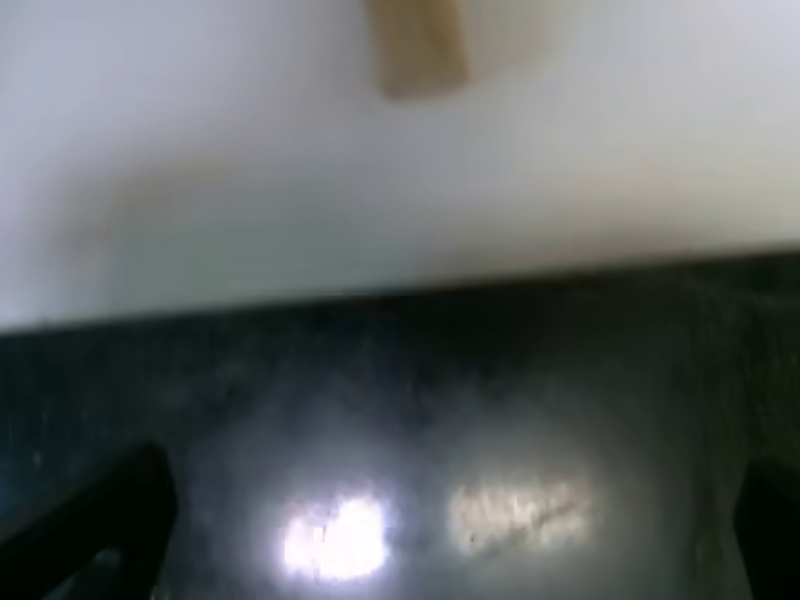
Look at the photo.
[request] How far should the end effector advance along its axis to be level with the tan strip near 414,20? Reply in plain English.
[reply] To be level with the tan strip near 414,20, the gripper must still advance 0.045 meters.
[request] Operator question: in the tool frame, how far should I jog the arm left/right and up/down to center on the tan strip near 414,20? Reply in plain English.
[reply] The alignment correction needed for the tan strip near 414,20 in the tool frame is 0.009 meters left and 0.064 meters up.
